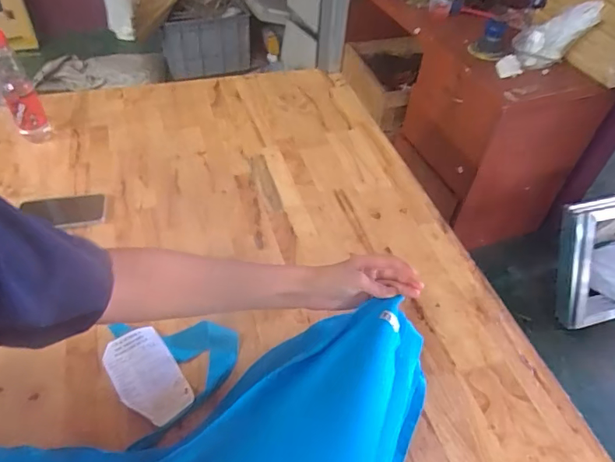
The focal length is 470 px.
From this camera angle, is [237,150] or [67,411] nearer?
[67,411]

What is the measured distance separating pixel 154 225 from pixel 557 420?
691 mm

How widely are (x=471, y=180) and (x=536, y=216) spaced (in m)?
0.472

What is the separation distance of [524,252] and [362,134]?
1.160m

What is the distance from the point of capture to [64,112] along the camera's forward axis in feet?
3.464

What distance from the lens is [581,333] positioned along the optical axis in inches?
65.53

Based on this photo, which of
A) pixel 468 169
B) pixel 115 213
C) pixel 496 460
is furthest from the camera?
pixel 468 169

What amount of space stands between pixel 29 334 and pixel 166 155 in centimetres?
63.3

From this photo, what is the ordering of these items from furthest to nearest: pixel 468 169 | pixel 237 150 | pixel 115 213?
pixel 468 169, pixel 237 150, pixel 115 213

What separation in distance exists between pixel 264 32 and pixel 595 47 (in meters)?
1.798

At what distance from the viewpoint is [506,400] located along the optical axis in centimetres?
63.6

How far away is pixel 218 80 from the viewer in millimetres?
1149

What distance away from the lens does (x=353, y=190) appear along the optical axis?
908 millimetres

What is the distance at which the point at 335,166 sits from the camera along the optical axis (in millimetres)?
958

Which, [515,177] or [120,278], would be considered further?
[515,177]

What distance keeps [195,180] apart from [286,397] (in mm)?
514

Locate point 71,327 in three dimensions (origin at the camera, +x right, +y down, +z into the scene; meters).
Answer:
(-0.204, 0.083, 0.404)

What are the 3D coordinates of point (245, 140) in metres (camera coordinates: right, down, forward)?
(-0.134, -0.196, 1.012)

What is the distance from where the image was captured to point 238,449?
511mm

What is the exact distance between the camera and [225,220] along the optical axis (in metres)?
0.837

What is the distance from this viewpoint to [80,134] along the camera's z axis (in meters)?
0.977

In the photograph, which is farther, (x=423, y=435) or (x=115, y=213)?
(x=115, y=213)

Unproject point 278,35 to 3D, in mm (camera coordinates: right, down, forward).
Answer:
(-169, -1137, 2719)
